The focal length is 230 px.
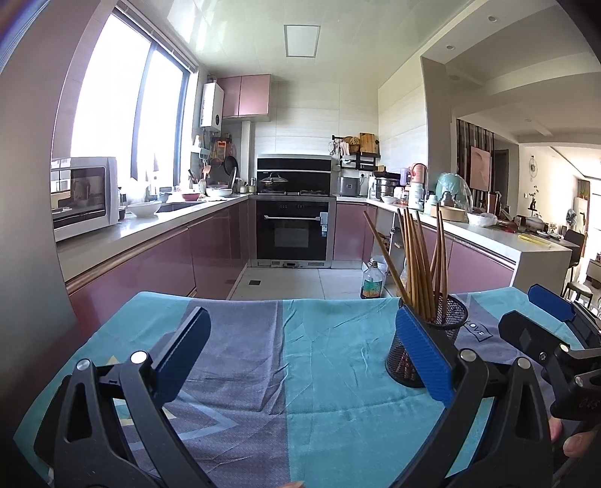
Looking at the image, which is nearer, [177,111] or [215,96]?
[177,111]

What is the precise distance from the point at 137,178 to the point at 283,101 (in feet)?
6.650

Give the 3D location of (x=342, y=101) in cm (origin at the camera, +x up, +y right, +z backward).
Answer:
(181.0, 50.4, -255.5)

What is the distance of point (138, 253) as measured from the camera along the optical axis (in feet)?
1.929

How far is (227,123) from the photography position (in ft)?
8.277

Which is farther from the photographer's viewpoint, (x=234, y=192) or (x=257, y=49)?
(x=234, y=192)

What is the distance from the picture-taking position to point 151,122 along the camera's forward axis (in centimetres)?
142.0

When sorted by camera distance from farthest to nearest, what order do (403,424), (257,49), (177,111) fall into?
(177,111), (257,49), (403,424)

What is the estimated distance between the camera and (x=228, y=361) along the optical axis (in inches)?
10.30

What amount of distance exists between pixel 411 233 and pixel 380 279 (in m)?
1.628

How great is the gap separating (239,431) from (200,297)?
3.566ft

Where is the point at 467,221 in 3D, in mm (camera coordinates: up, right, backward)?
(114, 878, -1008)

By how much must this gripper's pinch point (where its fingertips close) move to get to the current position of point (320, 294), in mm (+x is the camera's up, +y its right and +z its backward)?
(-410, 154, -1835)

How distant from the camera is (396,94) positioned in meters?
2.001

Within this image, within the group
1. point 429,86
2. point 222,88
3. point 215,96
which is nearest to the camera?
point 429,86

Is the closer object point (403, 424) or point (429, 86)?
point (403, 424)

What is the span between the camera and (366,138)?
8.682 ft

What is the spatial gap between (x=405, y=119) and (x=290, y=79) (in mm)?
1514

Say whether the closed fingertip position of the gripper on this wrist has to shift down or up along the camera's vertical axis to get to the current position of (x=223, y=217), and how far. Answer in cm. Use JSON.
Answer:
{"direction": "up", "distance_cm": 20.7}

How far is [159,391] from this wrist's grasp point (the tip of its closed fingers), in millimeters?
91

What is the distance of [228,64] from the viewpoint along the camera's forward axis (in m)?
1.864

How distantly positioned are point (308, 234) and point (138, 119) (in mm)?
1946

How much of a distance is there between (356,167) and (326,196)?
2.468 feet

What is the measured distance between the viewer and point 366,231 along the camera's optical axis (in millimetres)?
2393

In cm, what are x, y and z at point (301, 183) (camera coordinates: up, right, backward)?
(69.3, -1.6, -265.2)

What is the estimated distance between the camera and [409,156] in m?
1.927

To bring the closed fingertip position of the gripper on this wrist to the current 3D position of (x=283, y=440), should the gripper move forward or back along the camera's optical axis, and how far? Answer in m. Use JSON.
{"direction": "forward", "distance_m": 0.028}
